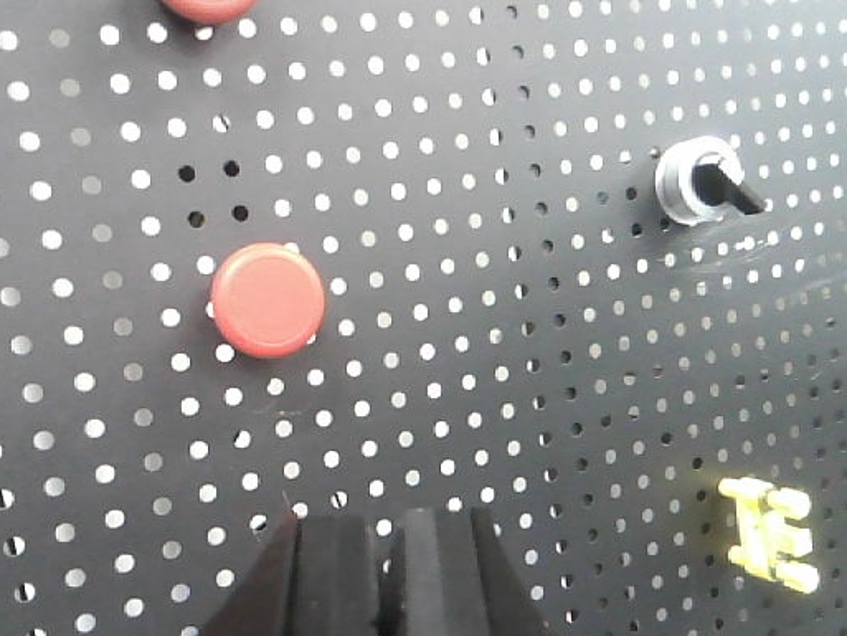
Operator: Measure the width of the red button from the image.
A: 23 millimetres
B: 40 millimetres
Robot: B
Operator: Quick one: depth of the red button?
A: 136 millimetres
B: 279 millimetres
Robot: B
